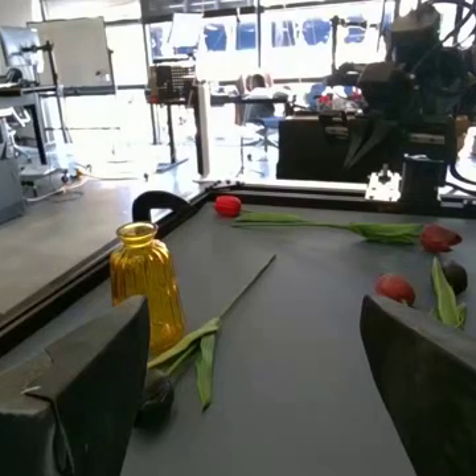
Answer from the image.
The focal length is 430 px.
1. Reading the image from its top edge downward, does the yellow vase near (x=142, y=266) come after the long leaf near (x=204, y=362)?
No
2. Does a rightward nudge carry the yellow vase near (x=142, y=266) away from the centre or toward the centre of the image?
Toward the centre
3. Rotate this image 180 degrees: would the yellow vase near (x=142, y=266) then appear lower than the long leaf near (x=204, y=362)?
Yes
